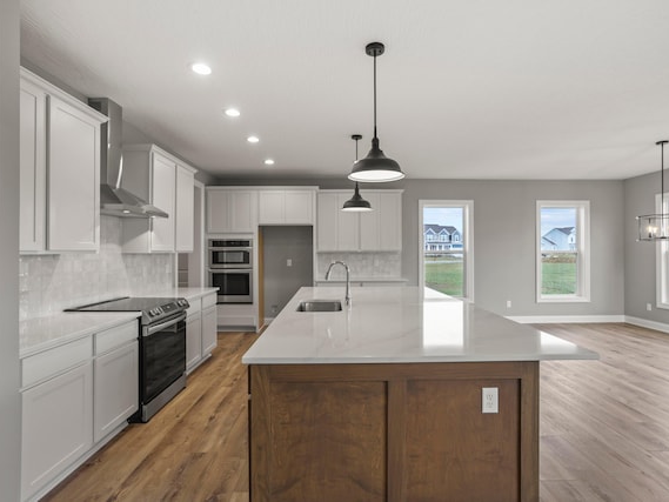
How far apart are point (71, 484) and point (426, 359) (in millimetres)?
2168

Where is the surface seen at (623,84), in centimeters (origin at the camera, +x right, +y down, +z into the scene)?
(224, -129, 286)

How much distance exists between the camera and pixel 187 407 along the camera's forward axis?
10.7 ft

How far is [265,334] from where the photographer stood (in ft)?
6.48

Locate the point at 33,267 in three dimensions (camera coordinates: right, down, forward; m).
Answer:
(-2.05, 0.11, 2.62)

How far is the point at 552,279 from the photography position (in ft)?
22.3

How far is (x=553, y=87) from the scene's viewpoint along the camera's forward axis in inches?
115

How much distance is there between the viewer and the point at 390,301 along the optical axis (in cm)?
315

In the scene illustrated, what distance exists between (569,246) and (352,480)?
678cm

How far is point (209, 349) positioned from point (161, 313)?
5.22ft

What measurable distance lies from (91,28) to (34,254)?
1.41 meters

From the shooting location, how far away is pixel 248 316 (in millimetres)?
6034

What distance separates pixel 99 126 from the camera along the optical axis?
2.94 meters

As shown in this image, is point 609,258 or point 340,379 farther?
point 609,258

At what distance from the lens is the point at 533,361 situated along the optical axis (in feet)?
5.42

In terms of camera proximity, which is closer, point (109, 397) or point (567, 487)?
point (567, 487)

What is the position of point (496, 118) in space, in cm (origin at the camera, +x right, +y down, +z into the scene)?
(159, -130, 363)

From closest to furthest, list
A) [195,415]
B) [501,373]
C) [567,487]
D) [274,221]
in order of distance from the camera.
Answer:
[501,373] < [567,487] < [195,415] < [274,221]

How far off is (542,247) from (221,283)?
223 inches

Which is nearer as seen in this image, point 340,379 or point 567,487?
point 340,379

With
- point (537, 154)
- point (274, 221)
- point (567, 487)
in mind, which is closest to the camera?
point (567, 487)

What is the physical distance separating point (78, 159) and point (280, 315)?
177 cm

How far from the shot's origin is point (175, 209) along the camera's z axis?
13.7 ft
